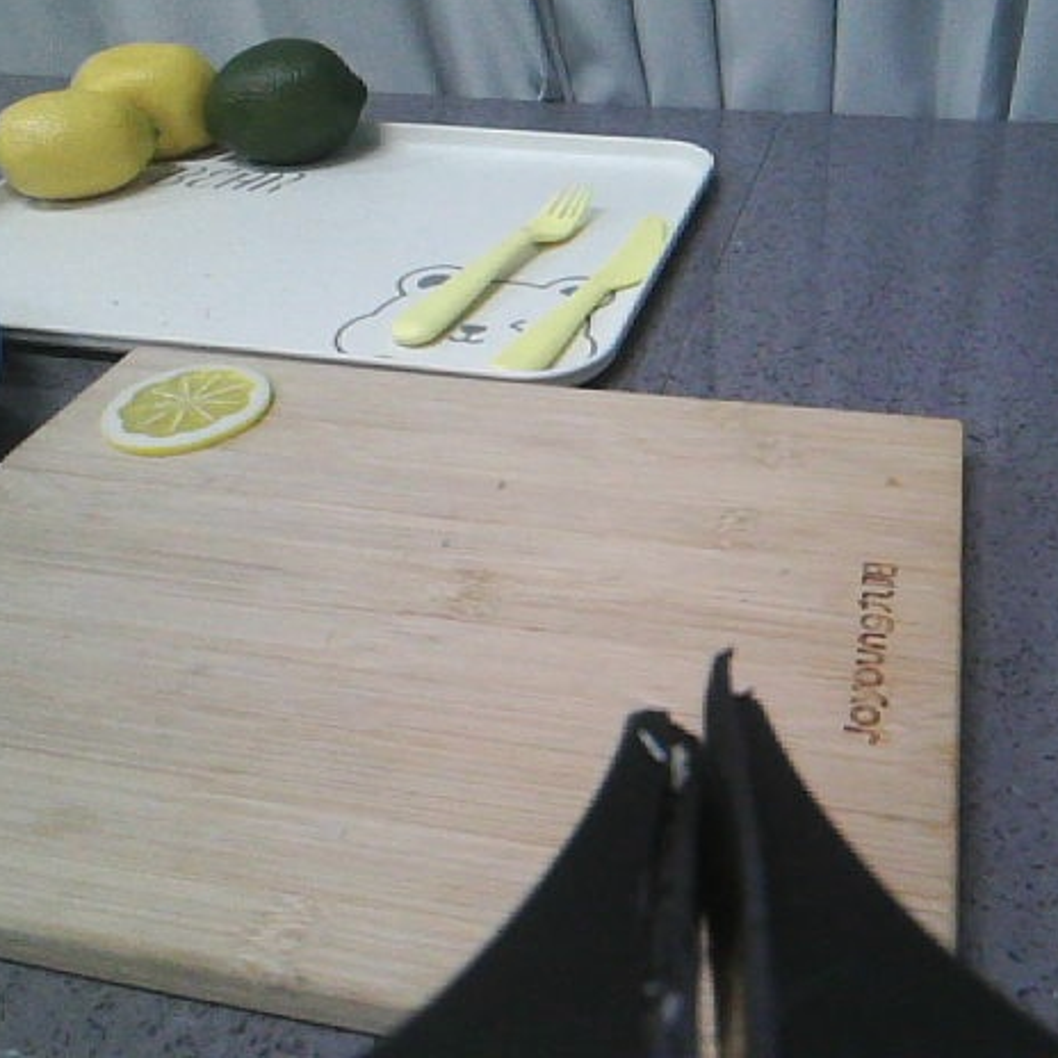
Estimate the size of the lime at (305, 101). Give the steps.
Actual span ≈ 8.6 cm
Endpoints: (206, 101), (365, 101)
Span in pixels = 365 - 206 = 159 px
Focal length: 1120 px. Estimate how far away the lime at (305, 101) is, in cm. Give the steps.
Distance from the camera = focal length * actual span / span in pixels = 1120 * 8.6 / 159 = 60.6 cm
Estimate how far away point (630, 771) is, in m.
0.097
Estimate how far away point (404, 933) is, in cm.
24.7
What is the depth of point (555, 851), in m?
0.262
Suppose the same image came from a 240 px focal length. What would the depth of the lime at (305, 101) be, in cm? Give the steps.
Distance from the camera = focal length * actual span / span in pixels = 240 * 8.6 / 159 = 13.0 cm
